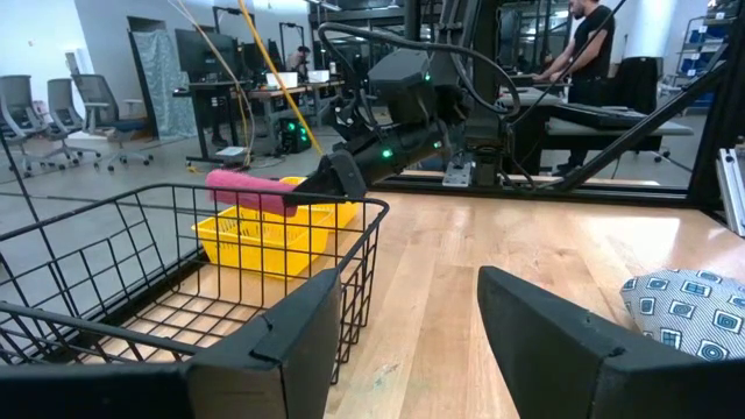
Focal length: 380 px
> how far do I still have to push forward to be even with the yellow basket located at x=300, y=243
Around 13.0 inches to go.
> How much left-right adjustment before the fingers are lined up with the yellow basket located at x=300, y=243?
4.1 inches to the left, more or less.
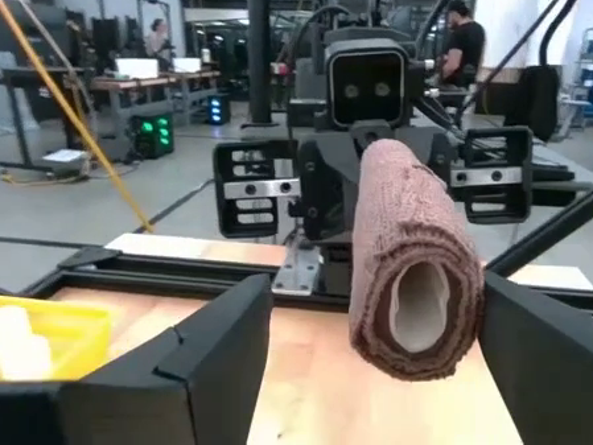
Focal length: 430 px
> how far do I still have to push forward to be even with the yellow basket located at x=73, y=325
Around 10.3 inches to go.
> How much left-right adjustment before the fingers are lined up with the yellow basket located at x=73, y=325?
10.6 inches to the left, more or less.
